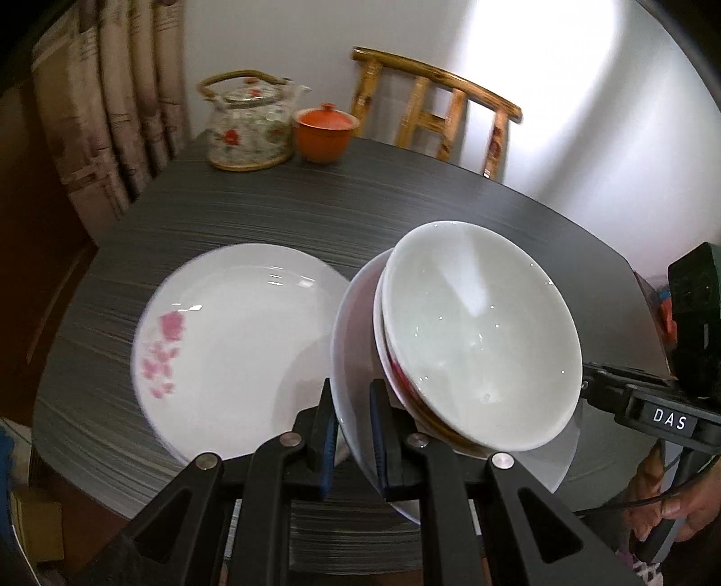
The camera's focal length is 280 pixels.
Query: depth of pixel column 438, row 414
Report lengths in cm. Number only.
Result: 8.4
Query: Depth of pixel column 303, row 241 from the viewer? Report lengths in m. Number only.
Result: 0.279
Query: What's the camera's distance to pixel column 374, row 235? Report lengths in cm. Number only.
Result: 30.4
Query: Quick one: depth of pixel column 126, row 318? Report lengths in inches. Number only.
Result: 7.6
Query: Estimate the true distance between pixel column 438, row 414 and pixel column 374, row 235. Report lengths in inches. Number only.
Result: 9.9
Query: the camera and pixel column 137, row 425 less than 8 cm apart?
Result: No
